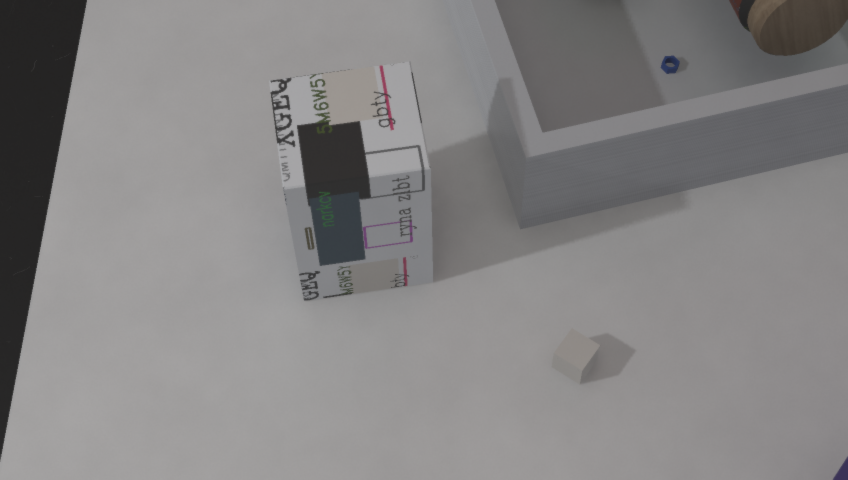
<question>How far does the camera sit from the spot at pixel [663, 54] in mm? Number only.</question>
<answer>887</answer>
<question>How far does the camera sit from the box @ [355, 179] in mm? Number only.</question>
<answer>710</answer>
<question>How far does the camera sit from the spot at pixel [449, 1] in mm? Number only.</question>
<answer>889</answer>
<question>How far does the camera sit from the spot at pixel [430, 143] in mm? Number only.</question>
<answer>861</answer>
